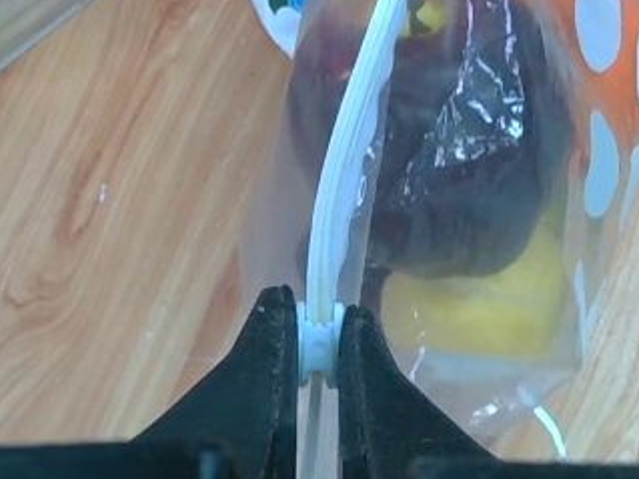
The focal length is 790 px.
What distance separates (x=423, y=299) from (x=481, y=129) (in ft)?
0.138

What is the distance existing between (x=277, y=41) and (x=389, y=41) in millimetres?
264

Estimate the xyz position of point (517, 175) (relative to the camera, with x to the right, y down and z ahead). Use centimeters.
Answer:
(4.7, -1.5, 18.7)

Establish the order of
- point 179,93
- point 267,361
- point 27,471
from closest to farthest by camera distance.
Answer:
point 27,471 < point 267,361 < point 179,93

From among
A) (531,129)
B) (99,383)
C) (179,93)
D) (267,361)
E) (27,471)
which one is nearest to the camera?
(27,471)

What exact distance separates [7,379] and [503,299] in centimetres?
28.4

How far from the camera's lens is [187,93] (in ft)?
1.364

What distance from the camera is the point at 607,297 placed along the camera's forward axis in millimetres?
351

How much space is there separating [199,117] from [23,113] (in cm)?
10.3

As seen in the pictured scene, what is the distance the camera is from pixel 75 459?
0.034m

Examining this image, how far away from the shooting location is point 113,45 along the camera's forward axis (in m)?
0.432

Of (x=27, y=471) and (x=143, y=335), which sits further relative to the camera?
(x=143, y=335)

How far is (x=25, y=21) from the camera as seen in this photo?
0.424 metres

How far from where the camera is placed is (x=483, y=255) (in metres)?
0.189

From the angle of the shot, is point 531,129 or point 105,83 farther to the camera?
point 105,83

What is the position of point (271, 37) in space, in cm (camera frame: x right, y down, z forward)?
(-2.5, -10.3, 39.7)

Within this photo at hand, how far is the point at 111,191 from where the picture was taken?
16.05 inches

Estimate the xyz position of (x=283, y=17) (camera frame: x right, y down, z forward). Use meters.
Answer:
(-0.018, -0.114, 0.397)

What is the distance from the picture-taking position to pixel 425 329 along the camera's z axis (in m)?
0.187

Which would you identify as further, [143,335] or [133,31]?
[133,31]

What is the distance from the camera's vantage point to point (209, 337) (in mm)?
377

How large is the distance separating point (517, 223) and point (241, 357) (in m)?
0.102

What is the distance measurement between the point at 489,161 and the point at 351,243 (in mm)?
53
